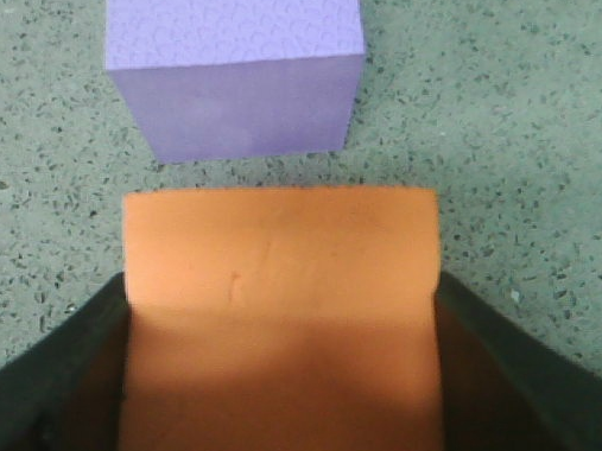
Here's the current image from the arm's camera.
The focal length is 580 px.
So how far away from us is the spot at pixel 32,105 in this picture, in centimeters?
19.0 centimeters.
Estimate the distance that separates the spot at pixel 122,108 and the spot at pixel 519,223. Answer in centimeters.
13.2 centimeters.
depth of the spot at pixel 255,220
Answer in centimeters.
10.4 centimeters.
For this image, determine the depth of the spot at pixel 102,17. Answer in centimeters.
20.0 centimeters.
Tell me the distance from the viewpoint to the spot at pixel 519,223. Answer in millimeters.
182 millimeters.
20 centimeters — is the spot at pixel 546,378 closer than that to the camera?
Yes.
